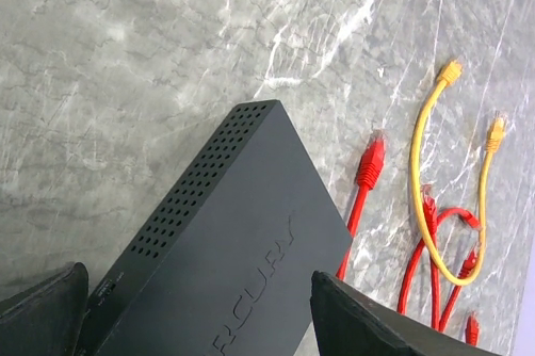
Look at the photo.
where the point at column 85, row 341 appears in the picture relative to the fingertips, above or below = below
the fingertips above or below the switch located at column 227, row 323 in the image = above
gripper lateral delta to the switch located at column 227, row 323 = right by 1.2 centimeters
